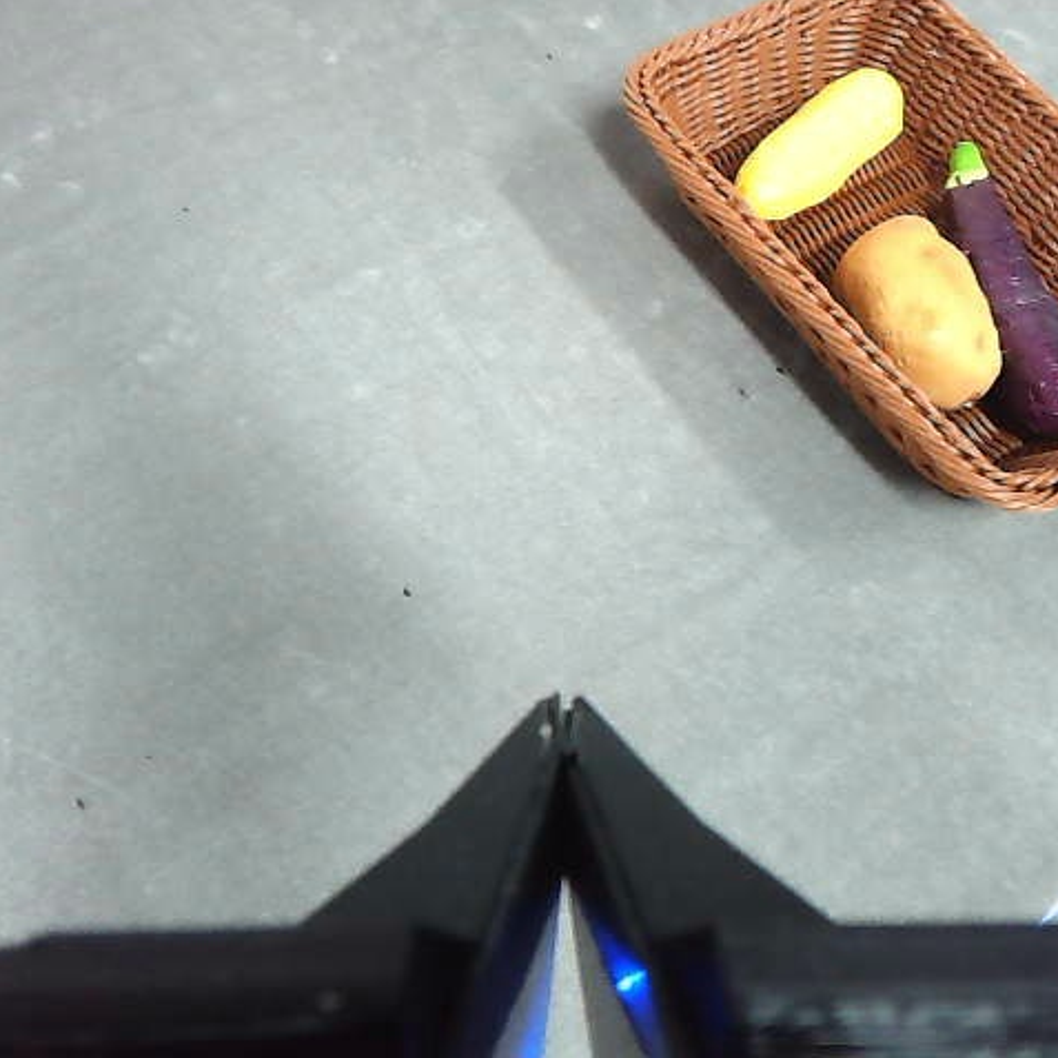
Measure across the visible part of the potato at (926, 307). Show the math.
Real size ~ 9.0 cm
Opposite edges: (864, 235), (992, 382)
Apparent size = sqrt((992 - 864)**2 + (382 - 235)**2) = 195 px
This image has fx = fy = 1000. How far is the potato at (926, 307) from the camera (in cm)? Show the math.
Distance = focal length * real size / apparent size = 1000 * 9.0 / 195 = 46.2 cm
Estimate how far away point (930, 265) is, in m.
0.454
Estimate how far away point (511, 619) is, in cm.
43.0
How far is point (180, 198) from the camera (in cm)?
51.6
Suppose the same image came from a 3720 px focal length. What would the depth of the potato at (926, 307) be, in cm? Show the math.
Distance = focal length * real size / apparent size = 3720 * 9.0 / 195 = 171.7 cm
